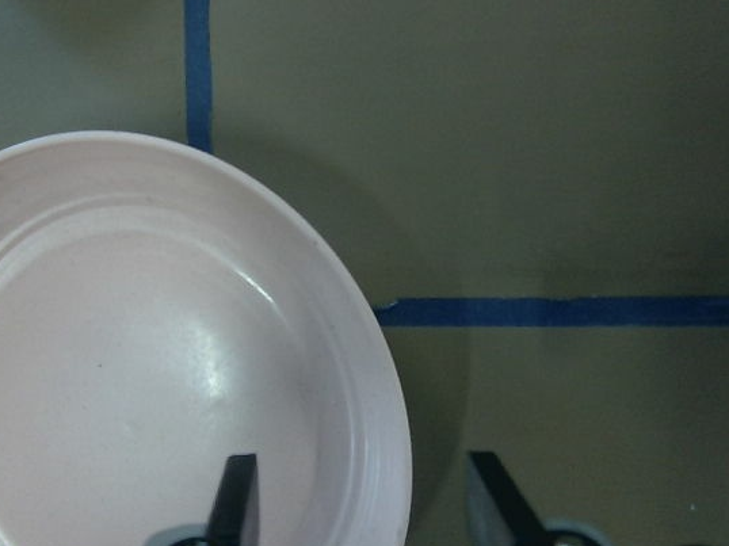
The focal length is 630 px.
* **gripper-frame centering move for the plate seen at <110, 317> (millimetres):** left 89, up 28
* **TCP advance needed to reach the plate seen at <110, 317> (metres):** 0.08
